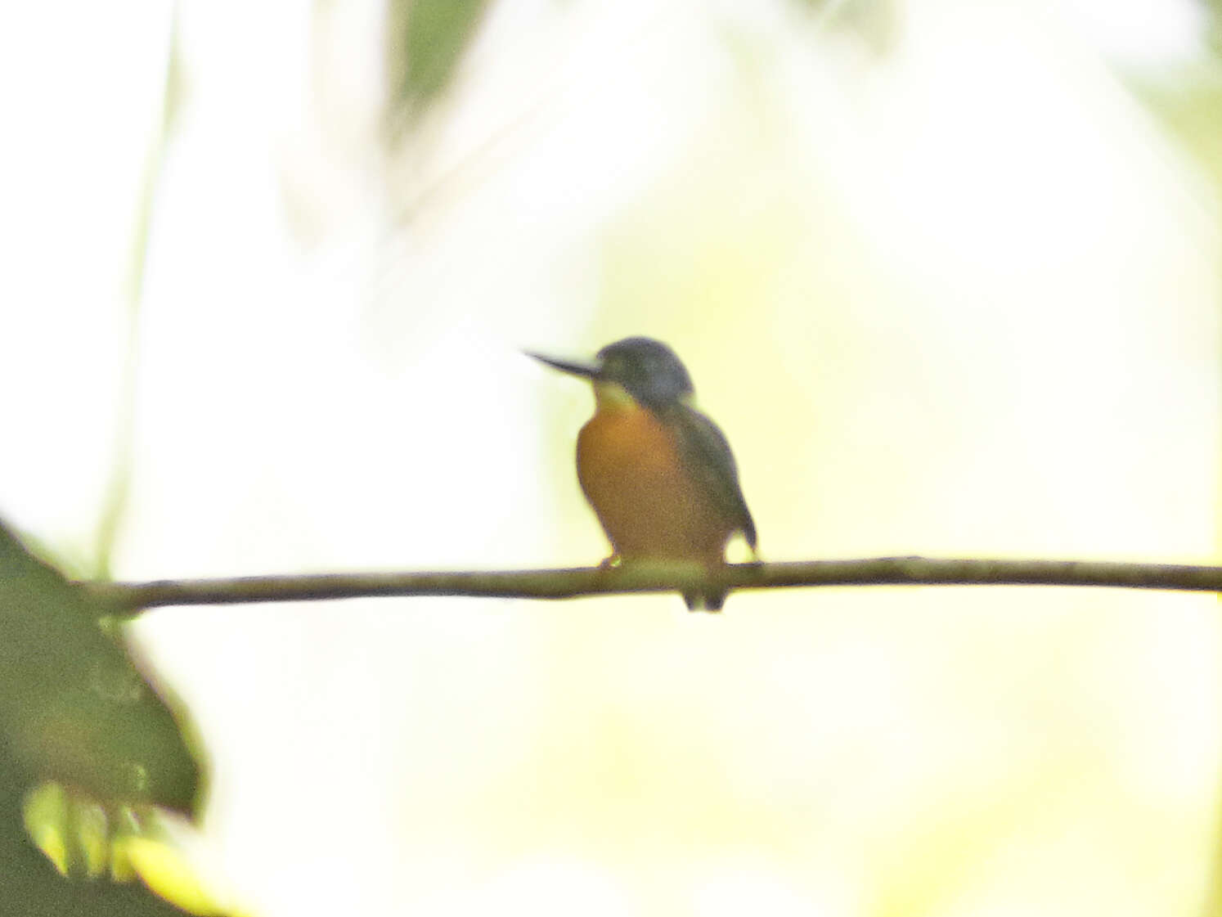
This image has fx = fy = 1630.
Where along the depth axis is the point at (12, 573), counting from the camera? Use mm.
258 mm
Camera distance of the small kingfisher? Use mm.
470 mm
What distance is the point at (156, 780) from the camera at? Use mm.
248 mm
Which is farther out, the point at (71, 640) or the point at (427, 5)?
The point at (427, 5)
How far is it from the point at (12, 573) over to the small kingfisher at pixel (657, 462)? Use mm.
239 mm
